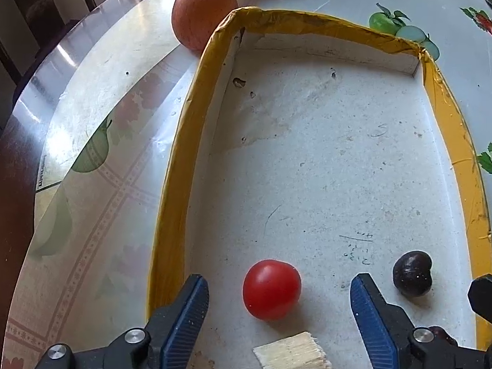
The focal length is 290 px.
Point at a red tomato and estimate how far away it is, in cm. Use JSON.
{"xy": [272, 289], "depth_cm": 13.7}
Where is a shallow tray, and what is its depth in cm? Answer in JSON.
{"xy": [460, 124], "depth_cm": 18.0}
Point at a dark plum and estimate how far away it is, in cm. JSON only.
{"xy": [412, 275], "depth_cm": 15.0}
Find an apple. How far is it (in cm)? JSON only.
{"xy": [203, 15], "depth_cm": 21.2}
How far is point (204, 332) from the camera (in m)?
0.149
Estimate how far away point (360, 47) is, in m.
0.236
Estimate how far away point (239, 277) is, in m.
0.164
